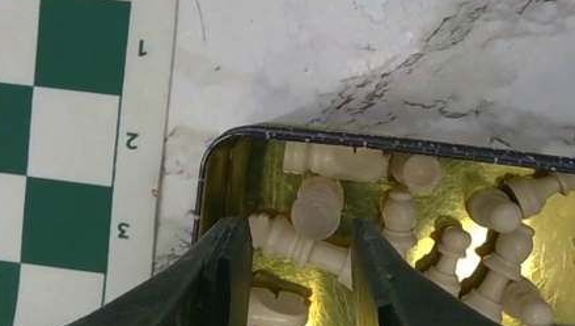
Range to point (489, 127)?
22.1 cm
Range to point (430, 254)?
22.1 cm
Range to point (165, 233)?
23.8 cm
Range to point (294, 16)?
22.3 cm
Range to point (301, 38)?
22.4 cm
